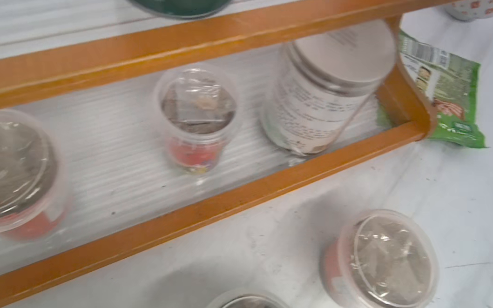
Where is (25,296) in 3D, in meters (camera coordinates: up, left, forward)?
(-0.097, 0.161, 0.203)

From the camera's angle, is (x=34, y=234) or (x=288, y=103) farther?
(x=288, y=103)

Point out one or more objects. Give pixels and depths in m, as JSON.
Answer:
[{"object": "green packet", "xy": [446, 98], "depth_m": 0.421}]

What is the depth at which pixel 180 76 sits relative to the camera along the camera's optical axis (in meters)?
0.240

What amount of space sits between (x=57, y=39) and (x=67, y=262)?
158mm

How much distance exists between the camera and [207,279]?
257 millimetres

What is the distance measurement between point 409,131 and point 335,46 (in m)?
0.167

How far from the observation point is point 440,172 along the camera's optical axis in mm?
377

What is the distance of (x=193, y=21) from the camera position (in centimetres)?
16.0

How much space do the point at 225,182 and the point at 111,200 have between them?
10.6 centimetres

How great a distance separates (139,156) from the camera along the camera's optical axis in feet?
0.946

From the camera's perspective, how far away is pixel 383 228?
0.834 ft

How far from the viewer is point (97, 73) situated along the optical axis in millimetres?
135

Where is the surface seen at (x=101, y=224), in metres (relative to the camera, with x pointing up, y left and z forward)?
(-0.056, 0.123, 0.249)

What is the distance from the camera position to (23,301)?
8.34 inches

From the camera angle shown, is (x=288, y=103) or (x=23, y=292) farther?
(x=288, y=103)

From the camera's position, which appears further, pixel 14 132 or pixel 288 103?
pixel 288 103

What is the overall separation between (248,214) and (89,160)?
154 mm
